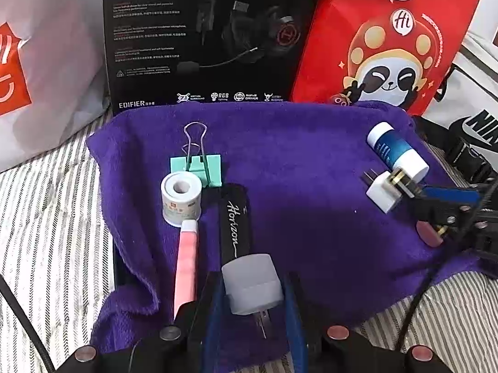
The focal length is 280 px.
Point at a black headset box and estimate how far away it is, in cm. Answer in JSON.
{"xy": [211, 5], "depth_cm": 20.8}
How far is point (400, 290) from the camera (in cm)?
20.1
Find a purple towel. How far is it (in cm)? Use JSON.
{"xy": [303, 165], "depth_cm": 26.9}
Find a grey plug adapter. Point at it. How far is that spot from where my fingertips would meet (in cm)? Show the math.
Where the fingertips would meet: at (251, 280), depth ≈ 13.1 cm
Grey plug adapter: at (252, 284), depth ≈ 10.9 cm
Ahead = object depth − fingertip depth = 10.9 − 13.1 = -2.2 cm
Right of the fingertips ≈ 0.0 cm
Down from the fingertips ≈ -0.4 cm
Straight-line distance = √(ahead² + right² + down²) = √((-2.2)² + 0.0² + (-0.4)²) = 2.2 cm
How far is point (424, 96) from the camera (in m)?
0.34
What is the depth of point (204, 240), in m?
0.20
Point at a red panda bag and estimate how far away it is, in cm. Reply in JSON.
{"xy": [390, 23], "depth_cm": 23.8}
